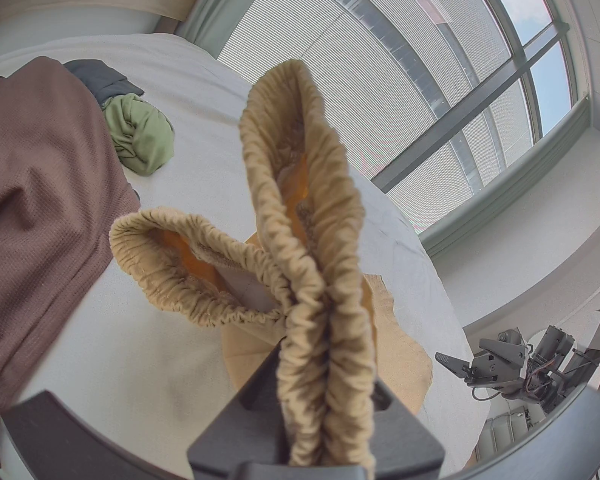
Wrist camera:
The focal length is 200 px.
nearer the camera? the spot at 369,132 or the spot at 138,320 spot at 138,320
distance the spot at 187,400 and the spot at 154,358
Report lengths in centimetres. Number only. 4.0
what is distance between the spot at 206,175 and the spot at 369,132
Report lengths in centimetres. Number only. 124.3
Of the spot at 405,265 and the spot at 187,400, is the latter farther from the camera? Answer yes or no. no
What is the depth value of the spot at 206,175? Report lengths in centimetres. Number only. 25.8
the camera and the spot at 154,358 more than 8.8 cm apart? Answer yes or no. yes
